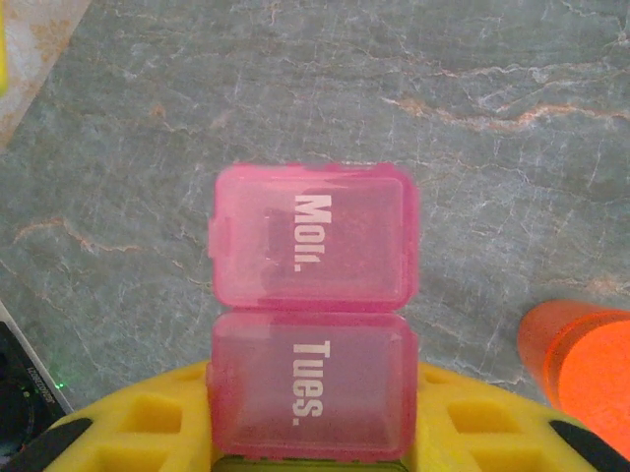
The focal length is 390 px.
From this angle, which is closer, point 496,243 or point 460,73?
point 496,243

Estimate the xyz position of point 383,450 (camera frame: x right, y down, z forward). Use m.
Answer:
(0.012, 0.041, 0.071)

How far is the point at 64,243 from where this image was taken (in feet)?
1.271

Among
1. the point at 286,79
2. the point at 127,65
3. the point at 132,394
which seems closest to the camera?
the point at 132,394

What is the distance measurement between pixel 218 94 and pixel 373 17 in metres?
0.146

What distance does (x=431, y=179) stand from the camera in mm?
265

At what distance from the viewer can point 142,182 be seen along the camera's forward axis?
14.16 inches

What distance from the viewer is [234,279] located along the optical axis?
0.074m

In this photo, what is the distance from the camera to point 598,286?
8.77 inches

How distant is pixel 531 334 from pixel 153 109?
1.181 feet

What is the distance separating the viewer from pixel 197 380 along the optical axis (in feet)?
0.257

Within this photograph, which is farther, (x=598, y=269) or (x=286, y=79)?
(x=286, y=79)

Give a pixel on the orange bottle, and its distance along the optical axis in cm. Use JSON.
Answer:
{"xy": [579, 366], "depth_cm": 13.2}

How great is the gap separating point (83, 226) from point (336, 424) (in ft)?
1.287

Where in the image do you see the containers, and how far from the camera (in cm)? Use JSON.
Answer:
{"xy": [308, 318], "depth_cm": 7.3}

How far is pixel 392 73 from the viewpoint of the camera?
0.284 meters

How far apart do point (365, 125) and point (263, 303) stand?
23.7 centimetres

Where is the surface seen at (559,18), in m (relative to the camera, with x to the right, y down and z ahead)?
(0.156, -0.140, 0.248)

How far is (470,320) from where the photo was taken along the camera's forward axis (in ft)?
0.805
